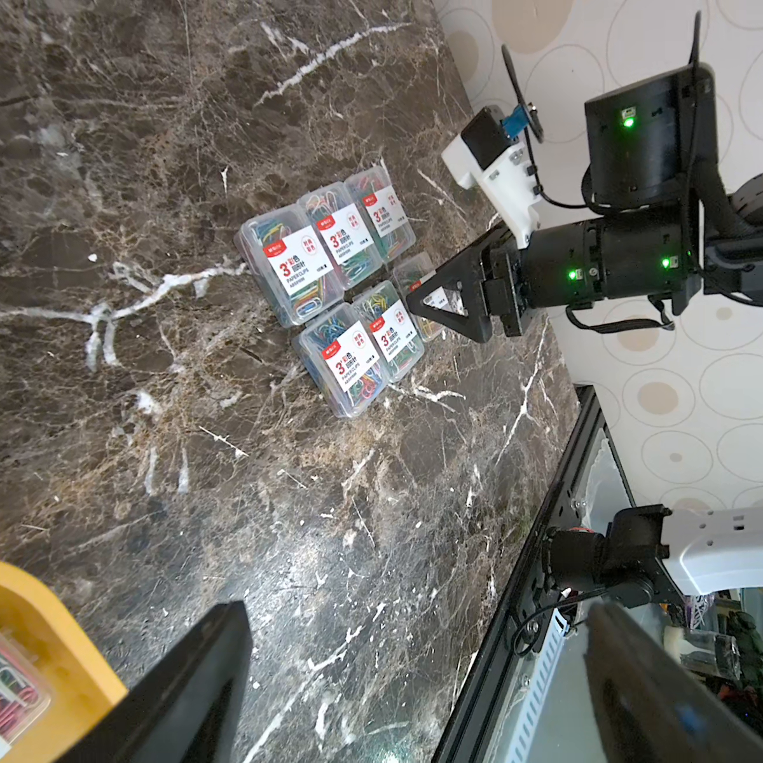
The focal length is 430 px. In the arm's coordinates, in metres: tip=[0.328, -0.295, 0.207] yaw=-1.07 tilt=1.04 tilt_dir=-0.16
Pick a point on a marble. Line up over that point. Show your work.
Marble: at (71, 414)
Where the gripper would land: (144, 559)
Offset right in the picture ≈ -0.043 m
Offset up in the picture ≈ 0.066 m
Picture right, in the arm's axes = (cos(yaw), sin(yaw)) = (cos(-1.07), sin(-1.07)) = (0.480, -0.877)
Picture up, in the arm's axes = (-sin(yaw), cos(yaw)) = (0.877, 0.480)
Move = offset right × picture right + offset up × picture up = -0.043 × (0.480, -0.877) + 0.066 × (0.877, 0.480) = (0.037, 0.069) m
New position = tip + move = (0.328, -0.295) + (0.037, 0.069) = (0.365, -0.226) m
Length of the move = √(0.037² + 0.069²) = 0.078 m
Lined up to begin with (within 0.02 m)? 0.078 ≥ 0.02, so no
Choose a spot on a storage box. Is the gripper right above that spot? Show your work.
Storage box: at (283, 250)
Where the gripper would land: (144, 559)
Offset right in the picture ≈ 0.047 m
Offset up in the picture ≈ 0.181 m
Picture right, in the arm's axes = (cos(yaw), sin(yaw)) = (cos(-1.07), sin(-1.07)) = (0.480, -0.877)
Picture up, in the arm's axes = (-sin(yaw), cos(yaw)) = (0.877, 0.480)
Move = offset right × picture right + offset up × picture up = 0.047 × (0.480, -0.877) + 0.181 × (0.877, 0.480) = (0.181, 0.046) m
New position = tip + move = (0.328, -0.295) + (0.181, 0.046) = (0.509, -0.249) m
Length of the move = √(0.181² + 0.046²) = 0.187 m
Lined up (within 0.02 m)? 0.187 ≥ 0.02, so no
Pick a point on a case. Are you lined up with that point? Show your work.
Case: at (367, 184)
Where the gripper would land: (144, 559)
Offset right in the picture ≈ 0.117 m
Offset up in the picture ≈ 0.271 m
Picture right, in the arm's axes = (cos(yaw), sin(yaw)) = (cos(-1.07), sin(-1.07)) = (0.480, -0.877)
Picture up, in the arm's axes = (-sin(yaw), cos(yaw)) = (0.877, 0.480)
Move = offset right × picture right + offset up × picture up = 0.117 × (0.480, -0.877) + 0.271 × (0.877, 0.480) = (0.294, 0.027) m
New position = tip + move = (0.328, -0.295) + (0.294, 0.027) = (0.622, -0.268) m
Length of the move = √(0.294² + 0.027²) = 0.295 m
Lined up (within 0.02 m)? 0.295 ≥ 0.02, so no
